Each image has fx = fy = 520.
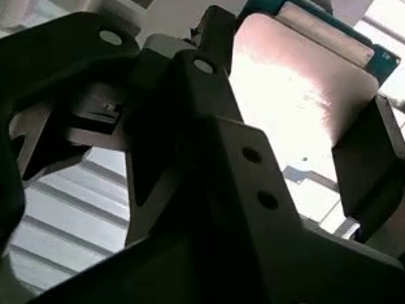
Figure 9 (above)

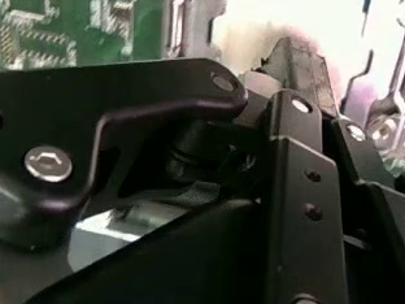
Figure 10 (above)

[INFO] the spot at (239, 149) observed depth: 11.1 cm
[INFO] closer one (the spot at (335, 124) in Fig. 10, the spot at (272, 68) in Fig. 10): The spot at (335, 124) in Fig. 10
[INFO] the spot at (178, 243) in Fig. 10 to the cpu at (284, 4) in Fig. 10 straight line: 9.6 cm
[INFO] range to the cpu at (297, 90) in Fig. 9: 14.0 cm
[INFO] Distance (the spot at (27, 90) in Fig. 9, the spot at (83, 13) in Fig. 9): 3.1 cm
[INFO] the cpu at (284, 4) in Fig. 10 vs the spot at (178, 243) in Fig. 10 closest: The spot at (178, 243) in Fig. 10
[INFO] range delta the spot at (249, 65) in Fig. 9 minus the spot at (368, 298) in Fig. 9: 5.9 cm
